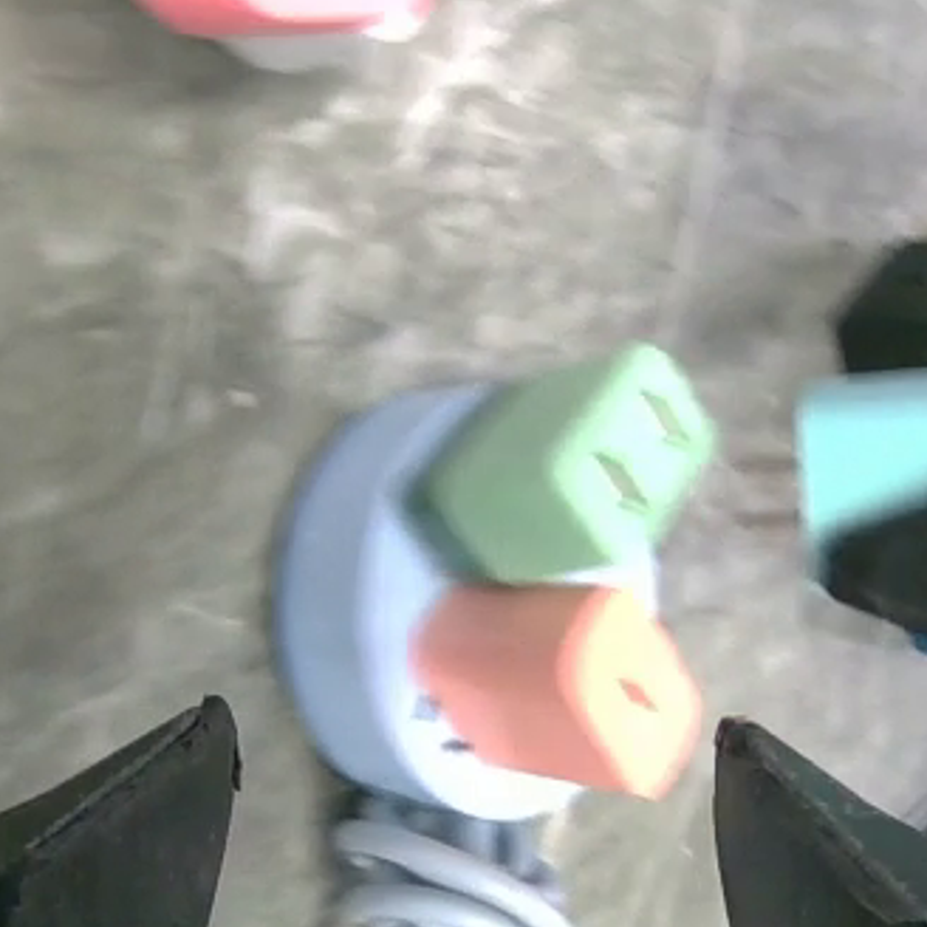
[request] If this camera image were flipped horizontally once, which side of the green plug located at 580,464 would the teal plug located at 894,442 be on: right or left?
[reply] Left.
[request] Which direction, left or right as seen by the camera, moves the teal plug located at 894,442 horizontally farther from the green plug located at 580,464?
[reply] Right.
